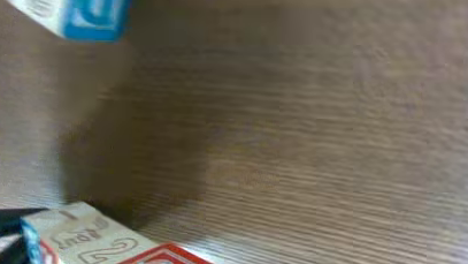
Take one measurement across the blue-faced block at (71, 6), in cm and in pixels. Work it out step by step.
True span ~ 4.4 cm
Edge pixels: (13, 6), (129, 6)
Span in the image = 129 - 13 = 116 px
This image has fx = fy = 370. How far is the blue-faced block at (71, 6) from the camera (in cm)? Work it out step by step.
Depth = focal length * true span / span in the image = 370 * 4.4 / 116 = 14.0 cm
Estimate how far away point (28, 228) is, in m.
0.175
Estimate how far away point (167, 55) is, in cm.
15.0
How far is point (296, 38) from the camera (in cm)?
12.3
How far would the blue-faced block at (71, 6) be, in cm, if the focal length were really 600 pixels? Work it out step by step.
Depth = focal length * true span / span in the image = 600 * 4.4 / 116 = 22.8 cm
